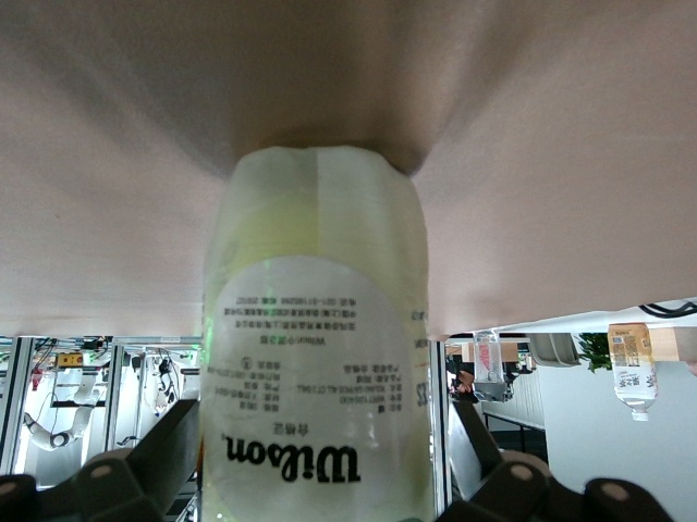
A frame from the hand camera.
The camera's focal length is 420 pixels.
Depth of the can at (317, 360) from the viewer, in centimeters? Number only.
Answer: 11
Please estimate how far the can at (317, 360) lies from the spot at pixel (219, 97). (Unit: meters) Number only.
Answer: 0.07
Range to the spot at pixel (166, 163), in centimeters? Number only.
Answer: 14
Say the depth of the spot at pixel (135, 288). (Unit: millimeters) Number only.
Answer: 406
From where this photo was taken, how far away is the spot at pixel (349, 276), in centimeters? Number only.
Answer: 11
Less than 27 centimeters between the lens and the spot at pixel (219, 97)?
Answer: yes
